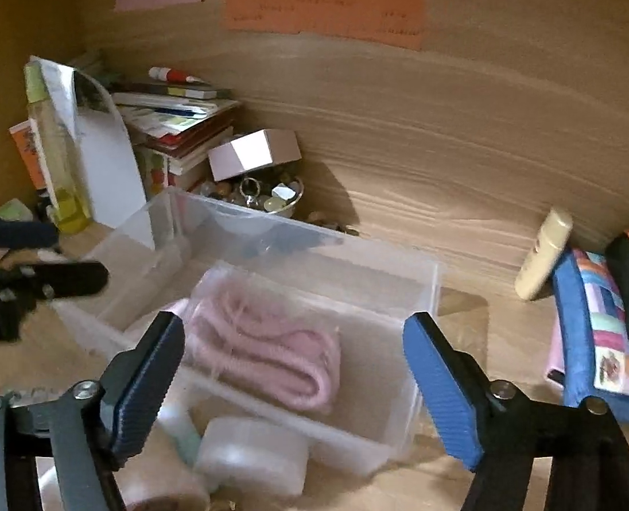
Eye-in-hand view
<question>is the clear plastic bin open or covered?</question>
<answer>open, no lid on</answer>
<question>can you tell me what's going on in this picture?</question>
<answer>gripper fingers with blue pads are held over a see-through bin on a wooden surface, with books, bottles and other odds and ends around it.</answer>
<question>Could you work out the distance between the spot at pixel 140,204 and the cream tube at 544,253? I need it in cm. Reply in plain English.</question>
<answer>That's roughly 41.1 centimeters.</answer>
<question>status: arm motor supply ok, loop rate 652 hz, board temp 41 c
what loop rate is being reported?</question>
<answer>the loop rate is 652 hz.</answer>
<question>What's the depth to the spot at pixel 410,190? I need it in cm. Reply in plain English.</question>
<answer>37.1 centimeters or so.</answer>
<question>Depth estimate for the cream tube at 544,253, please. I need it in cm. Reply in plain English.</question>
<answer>I'd estimate 29.6 centimeters.</answer>
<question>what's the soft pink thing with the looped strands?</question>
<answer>it looks like a bundle of fluffy pink cord or fabric.</answer>
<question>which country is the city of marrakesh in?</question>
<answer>morocco</answer>
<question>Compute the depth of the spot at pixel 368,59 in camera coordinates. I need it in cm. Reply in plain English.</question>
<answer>The spot at pixel 368,59 sits about 30.0 centimeters away.</answer>
